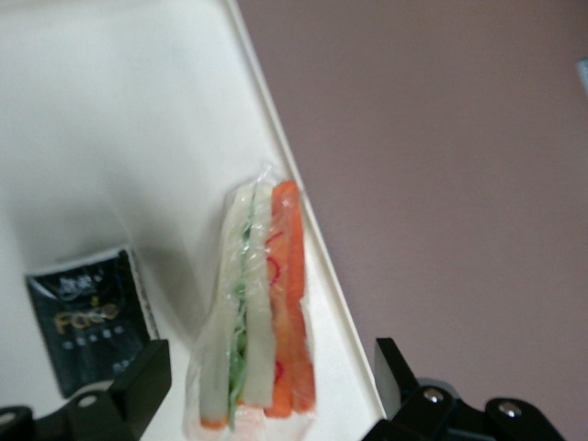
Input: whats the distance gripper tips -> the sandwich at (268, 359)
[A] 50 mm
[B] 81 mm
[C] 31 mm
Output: C
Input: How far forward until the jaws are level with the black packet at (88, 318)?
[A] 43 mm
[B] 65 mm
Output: A
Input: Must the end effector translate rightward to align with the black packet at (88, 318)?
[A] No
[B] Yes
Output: A
